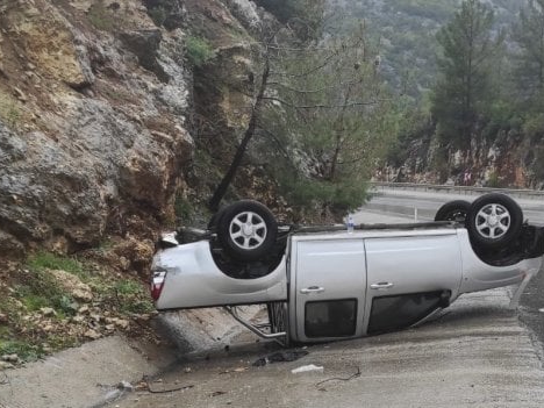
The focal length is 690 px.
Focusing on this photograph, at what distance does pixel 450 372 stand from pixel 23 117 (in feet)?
22.4

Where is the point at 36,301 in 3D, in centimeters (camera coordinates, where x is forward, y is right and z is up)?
(807, -268, -112)

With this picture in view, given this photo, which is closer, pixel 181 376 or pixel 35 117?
pixel 181 376

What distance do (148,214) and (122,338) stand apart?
4.01 m

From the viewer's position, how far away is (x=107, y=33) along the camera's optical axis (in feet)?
49.2

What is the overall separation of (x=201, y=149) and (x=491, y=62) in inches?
2495

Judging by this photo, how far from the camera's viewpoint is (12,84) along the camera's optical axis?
1049 centimetres

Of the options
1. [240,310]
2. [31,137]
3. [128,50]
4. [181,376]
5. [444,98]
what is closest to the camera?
[181,376]

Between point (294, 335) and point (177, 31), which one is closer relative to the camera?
point (294, 335)

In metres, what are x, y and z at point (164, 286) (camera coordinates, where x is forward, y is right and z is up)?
(7.88, -1.21, -0.93)

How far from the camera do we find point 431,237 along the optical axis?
27.6 ft

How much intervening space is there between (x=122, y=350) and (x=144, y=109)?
6.43 metres

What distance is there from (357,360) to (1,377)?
3.48 meters

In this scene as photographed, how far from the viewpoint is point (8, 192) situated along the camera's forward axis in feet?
29.1

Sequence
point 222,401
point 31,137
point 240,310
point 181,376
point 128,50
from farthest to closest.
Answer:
point 128,50 > point 240,310 > point 31,137 > point 181,376 > point 222,401

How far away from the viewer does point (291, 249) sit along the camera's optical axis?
26.7 ft

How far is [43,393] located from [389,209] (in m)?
39.6

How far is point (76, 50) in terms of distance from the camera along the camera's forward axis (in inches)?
485

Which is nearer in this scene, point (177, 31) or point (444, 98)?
point (177, 31)

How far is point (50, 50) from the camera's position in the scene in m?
12.0

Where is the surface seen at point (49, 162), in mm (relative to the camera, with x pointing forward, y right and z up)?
(9723, -3054, 576)

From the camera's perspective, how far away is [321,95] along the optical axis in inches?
712

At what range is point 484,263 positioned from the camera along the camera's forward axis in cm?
860
